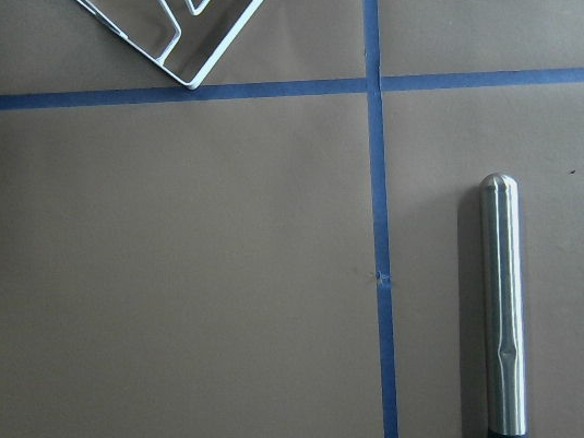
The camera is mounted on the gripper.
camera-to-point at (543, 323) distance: 13.8 inches
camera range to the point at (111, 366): 13.8 inches
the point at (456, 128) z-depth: 13.6 inches
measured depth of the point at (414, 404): 13.9 inches
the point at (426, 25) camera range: 13.4 inches
